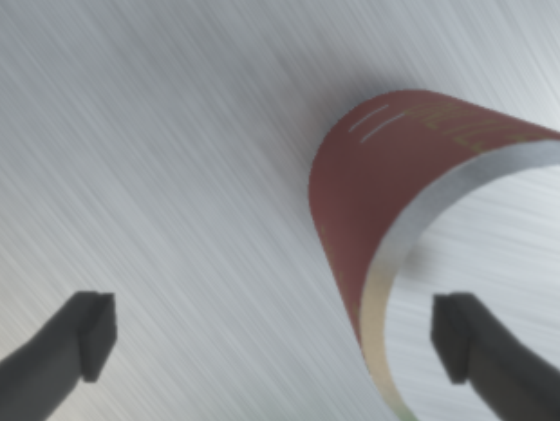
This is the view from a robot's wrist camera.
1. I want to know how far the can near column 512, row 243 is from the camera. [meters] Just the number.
0.120
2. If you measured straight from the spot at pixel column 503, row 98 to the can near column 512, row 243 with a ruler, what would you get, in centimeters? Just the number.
11.9
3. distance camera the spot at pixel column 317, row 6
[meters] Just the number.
0.209
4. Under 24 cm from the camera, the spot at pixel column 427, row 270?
yes
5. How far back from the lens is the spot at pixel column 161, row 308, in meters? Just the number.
0.239
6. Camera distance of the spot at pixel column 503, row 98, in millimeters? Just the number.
223
